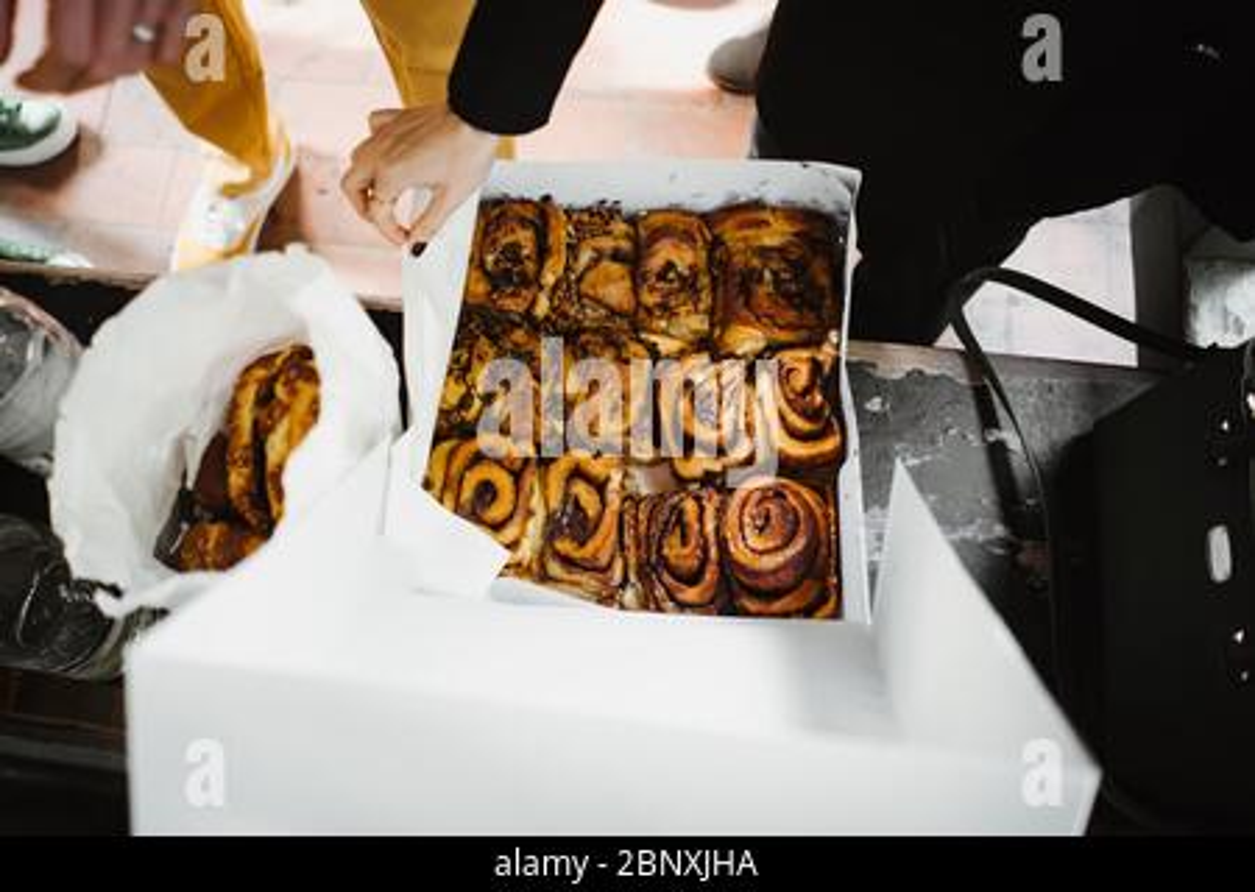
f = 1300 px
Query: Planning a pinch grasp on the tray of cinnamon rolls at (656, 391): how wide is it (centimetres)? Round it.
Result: 29
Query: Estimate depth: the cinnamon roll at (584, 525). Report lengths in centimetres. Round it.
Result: 80
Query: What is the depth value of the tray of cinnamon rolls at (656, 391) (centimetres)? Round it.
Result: 84
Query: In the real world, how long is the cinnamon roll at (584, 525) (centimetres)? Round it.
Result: 9
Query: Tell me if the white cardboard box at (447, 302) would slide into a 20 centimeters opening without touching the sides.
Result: no
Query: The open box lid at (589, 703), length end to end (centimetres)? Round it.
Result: 41
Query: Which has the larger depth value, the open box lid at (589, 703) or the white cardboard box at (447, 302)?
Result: white cardboard box
